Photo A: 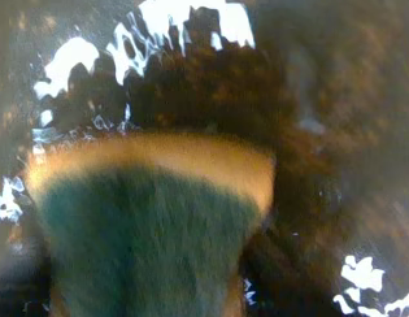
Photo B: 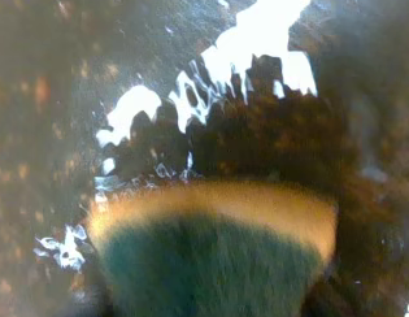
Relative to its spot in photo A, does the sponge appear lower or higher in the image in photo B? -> lower
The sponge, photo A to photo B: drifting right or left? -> right
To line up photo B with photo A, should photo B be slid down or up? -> up
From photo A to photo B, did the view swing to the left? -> yes
